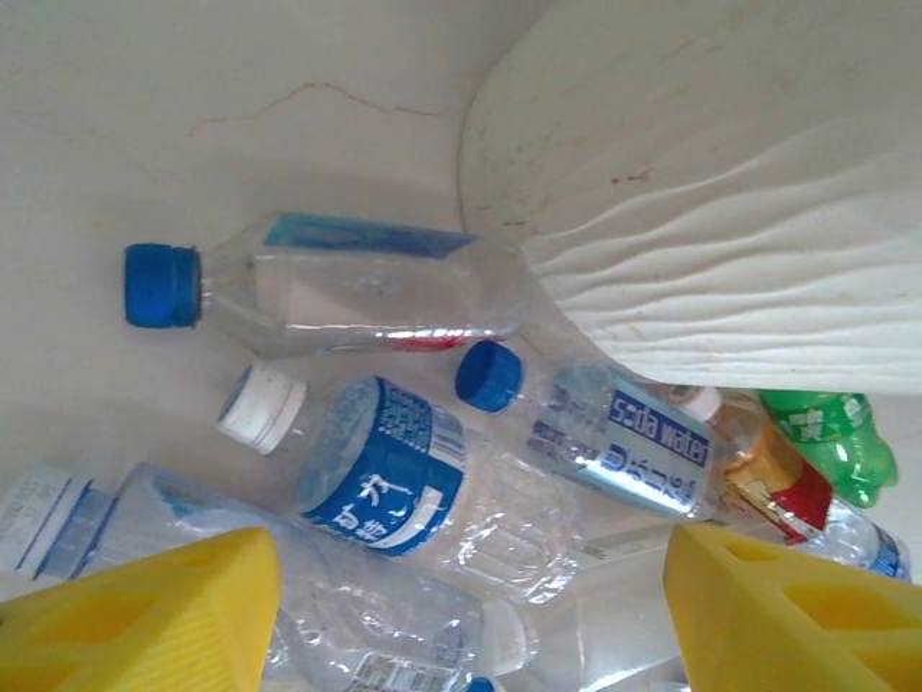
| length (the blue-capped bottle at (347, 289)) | 6.4 inches |
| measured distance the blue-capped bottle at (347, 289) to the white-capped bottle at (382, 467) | 2.7 inches |
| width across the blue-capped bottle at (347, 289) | 2.1 inches |
